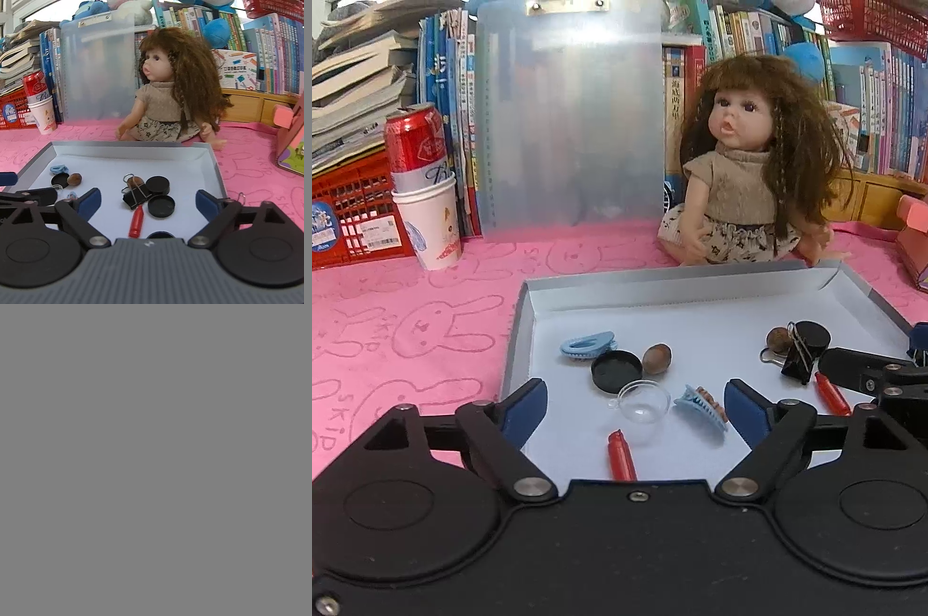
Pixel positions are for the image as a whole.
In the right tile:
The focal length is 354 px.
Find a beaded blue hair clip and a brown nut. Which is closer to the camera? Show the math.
Beaded blue hair clip: pixel (704, 407), depth ≈ 19.7 cm
Brown nut: pixel (657, 359), depth ≈ 22.5 cm
Comparison: 19.7 < 22.5
Answer: beaded blue hair clip
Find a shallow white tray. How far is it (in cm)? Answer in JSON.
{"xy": [740, 289], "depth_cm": 30.2}
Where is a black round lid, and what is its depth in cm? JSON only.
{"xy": [616, 374], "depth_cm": 22.6}
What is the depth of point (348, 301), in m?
0.297
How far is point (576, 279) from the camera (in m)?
0.277
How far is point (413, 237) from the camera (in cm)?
32.8
